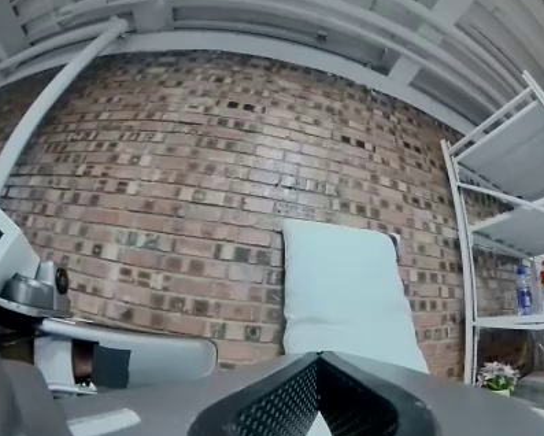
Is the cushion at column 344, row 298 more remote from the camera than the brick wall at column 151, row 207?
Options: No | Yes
No
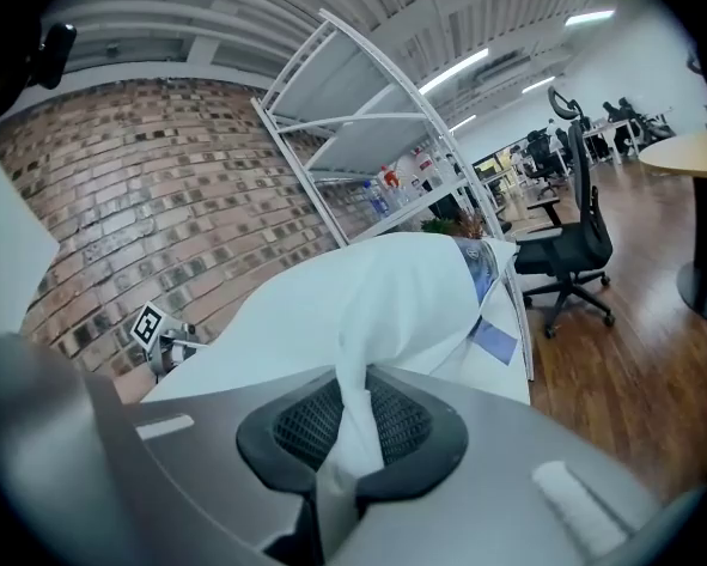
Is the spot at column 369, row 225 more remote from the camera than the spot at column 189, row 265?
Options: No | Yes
Yes
